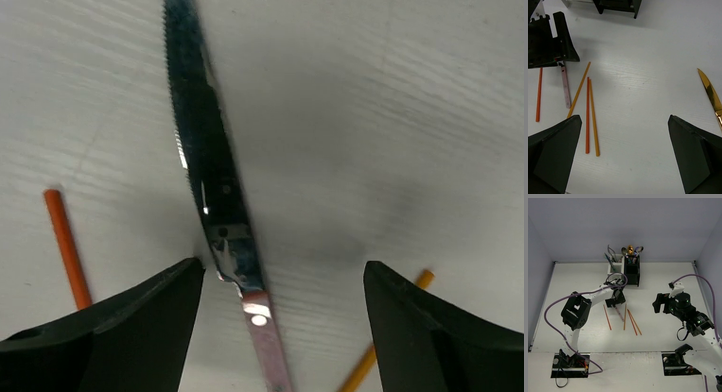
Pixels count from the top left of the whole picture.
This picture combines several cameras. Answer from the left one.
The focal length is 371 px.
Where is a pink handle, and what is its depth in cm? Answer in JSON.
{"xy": [273, 375], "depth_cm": 18.4}
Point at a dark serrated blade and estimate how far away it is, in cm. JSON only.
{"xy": [200, 153], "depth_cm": 12.9}
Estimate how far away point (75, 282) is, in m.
0.148
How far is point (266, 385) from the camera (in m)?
0.190
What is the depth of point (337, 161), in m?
0.135
